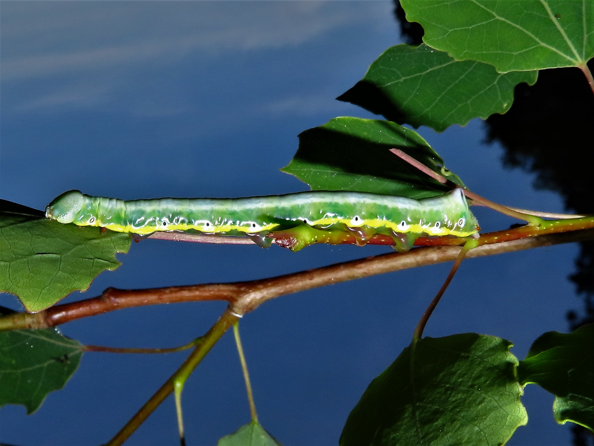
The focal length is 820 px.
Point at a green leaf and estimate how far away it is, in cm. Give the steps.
Position in the image: (433, 88)
Edge pixels: (340, 96), (533, 83)
Span in the image = √((533 - 340)² + (96 - 83)²) = 193 px
True span ≈ 2.2 cm
Distance from the camera = focal length × true span / span in the image = 820 × 2.2 / 193 = 9.3 cm
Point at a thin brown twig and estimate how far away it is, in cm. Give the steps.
Position in the image: (467, 191)
Edge pixels: (390, 150), (537, 225)
Span in the image = √((537 - 390)² + (225 - 150)²) = 165 px
True span ≈ 1.4 cm
Distance from the camera = focal length × true span / span in the image = 820 × 1.4 / 165 = 7.0 cm
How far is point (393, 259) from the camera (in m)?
0.074
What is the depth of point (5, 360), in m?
0.089
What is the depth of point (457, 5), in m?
0.078
